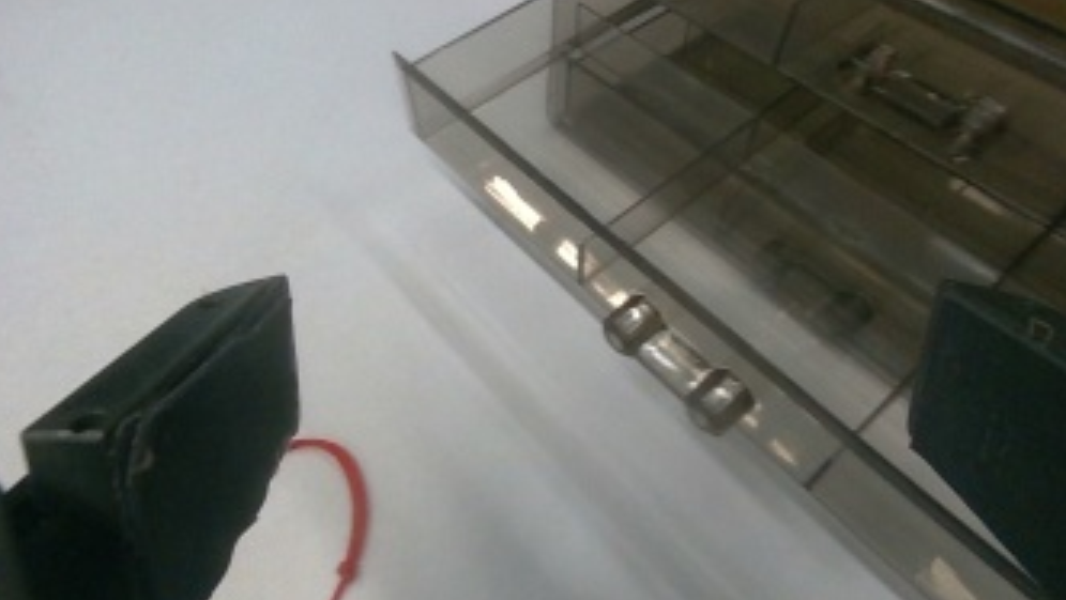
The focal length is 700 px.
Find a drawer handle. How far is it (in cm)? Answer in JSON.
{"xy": [711, 389], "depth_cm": 14.6}
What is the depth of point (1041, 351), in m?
0.07
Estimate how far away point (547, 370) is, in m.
0.21
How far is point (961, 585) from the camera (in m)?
0.12
